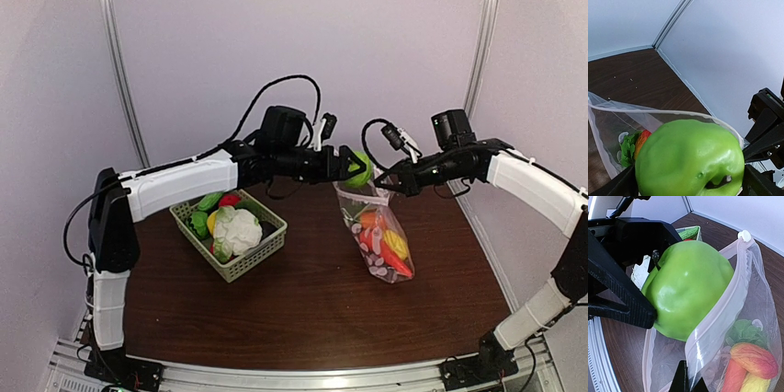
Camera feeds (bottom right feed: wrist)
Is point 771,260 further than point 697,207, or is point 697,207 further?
point 697,207

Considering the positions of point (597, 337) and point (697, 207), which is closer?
point (597, 337)

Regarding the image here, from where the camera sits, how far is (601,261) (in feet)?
0.217

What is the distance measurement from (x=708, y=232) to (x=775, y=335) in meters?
0.494

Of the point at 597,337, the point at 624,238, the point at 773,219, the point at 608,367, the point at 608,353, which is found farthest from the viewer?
the point at 597,337

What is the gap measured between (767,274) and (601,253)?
43.5 cm

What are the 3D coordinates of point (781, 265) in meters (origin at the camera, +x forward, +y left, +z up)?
(0.377, -0.316, 0.095)

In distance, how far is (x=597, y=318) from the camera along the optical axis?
0.526 m

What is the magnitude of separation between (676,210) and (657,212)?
5.00 inches

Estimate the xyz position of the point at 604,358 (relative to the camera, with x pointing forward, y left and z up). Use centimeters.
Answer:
(40.6, 29.6, -23.3)

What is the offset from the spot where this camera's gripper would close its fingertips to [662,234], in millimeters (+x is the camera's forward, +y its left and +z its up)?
(53, 29, 120)

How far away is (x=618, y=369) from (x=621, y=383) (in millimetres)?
50

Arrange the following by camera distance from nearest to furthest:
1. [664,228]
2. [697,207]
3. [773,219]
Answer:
[664,228] < [773,219] < [697,207]

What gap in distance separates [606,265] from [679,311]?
5.4 centimetres

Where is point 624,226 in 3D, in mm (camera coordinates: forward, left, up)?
(106, 56, 60)

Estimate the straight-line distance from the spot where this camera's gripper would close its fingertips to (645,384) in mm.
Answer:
320

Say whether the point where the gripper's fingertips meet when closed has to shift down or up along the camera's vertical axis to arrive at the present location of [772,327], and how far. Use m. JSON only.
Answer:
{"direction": "down", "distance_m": 0.033}

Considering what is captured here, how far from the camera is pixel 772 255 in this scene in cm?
40.6

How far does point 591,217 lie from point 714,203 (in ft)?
2.071

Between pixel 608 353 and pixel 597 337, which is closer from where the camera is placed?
pixel 608 353

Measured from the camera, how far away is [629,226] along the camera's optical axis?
0.111 metres

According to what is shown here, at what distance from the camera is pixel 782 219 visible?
325mm

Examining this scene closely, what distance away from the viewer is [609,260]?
0.071 metres

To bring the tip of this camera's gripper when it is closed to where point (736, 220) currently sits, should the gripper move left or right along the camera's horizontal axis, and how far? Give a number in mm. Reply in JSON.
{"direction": "right", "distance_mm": 218}

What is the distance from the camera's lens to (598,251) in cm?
6.8

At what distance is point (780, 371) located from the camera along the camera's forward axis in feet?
0.779

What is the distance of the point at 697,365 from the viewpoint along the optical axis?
76 millimetres
